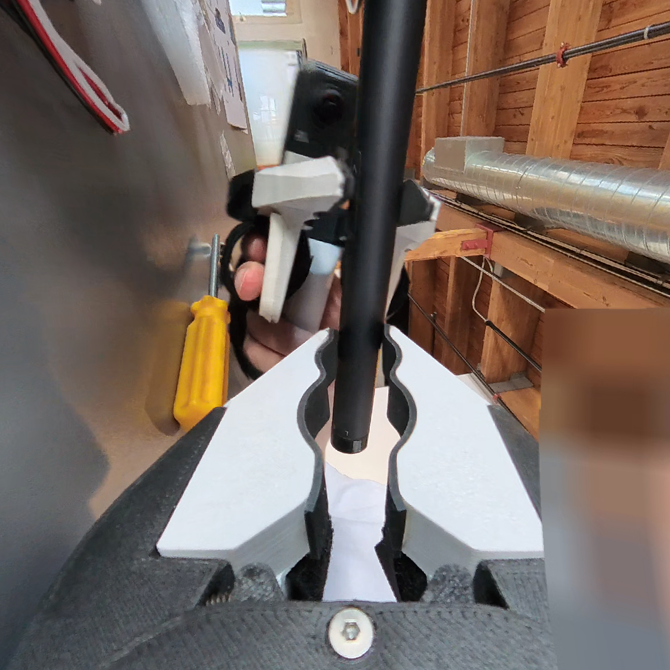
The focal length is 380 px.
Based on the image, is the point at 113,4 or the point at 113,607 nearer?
the point at 113,607

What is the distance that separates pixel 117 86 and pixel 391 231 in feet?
0.348

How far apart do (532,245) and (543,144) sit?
0.822 metres

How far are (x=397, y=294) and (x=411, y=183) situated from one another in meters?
4.514

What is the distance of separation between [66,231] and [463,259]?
468.4cm

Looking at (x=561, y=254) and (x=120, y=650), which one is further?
(x=561, y=254)

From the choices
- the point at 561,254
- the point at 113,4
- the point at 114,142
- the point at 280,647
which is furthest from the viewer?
the point at 561,254

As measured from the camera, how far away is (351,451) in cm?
14.4

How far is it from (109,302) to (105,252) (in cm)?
1.4

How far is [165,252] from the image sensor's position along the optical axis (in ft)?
0.543

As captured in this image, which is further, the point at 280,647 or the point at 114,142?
the point at 114,142

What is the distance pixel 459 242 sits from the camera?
3.176m

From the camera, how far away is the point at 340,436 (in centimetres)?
14.3

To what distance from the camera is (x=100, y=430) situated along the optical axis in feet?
0.307

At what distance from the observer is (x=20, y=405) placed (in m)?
0.071

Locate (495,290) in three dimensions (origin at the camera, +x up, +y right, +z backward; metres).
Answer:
(0.394, 1.442, -3.340)

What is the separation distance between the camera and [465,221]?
354.4cm

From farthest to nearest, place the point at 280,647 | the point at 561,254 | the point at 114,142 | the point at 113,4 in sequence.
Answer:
the point at 561,254, the point at 113,4, the point at 114,142, the point at 280,647

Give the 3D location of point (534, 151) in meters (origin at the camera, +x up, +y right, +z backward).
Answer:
(1.383, 1.530, -2.916)

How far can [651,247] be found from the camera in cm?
161.0

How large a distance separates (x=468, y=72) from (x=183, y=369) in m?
4.600

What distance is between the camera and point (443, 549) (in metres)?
0.062

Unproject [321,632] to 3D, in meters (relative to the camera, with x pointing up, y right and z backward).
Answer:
(-0.039, -0.001, -0.048)
